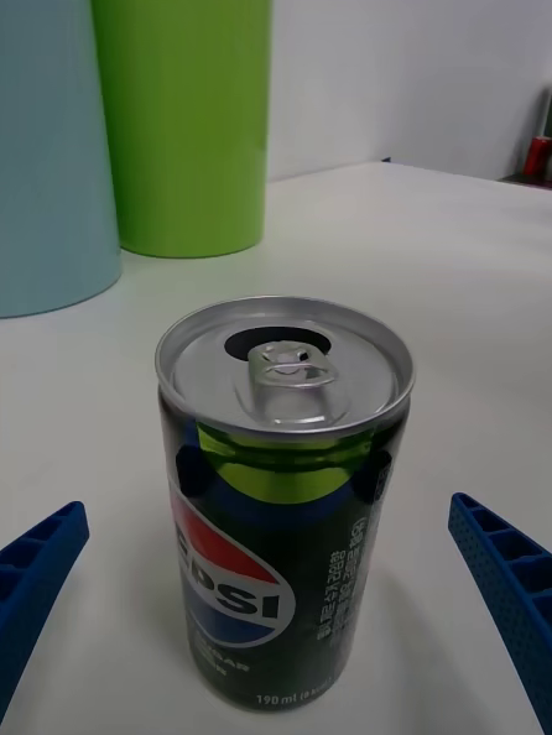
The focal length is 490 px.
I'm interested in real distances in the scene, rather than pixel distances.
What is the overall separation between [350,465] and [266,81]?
40.9cm

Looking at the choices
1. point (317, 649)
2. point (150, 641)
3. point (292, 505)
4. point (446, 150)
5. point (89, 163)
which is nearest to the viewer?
point (292, 505)

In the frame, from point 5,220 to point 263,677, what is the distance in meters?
0.29

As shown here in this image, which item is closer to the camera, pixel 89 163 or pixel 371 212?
pixel 89 163

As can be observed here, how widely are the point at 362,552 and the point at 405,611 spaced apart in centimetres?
7.0

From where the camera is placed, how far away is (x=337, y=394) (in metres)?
0.09

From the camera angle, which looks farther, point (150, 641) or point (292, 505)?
point (150, 641)

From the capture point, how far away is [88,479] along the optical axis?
0.21m

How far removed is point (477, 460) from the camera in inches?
8.77

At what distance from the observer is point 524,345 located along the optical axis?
0.32 meters

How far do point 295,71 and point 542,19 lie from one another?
0.87 metres

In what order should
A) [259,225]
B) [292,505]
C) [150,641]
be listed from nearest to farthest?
[292,505]
[150,641]
[259,225]

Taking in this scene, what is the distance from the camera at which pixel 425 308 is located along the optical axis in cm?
36.3

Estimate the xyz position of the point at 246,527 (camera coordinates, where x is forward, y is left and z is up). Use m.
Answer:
(0.092, 0.006, -0.031)

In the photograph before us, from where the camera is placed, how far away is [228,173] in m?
0.41

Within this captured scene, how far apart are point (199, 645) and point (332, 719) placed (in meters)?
0.04

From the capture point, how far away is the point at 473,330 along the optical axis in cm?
33.3

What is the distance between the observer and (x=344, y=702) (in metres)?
0.14

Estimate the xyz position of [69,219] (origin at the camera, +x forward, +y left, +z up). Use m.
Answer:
(0.324, 0.138, 0.099)

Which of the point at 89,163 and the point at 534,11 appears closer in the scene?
the point at 89,163

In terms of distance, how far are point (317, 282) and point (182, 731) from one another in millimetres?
323

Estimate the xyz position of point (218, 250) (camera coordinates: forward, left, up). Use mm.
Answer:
(436, 51, 105)

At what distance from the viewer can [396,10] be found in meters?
0.74
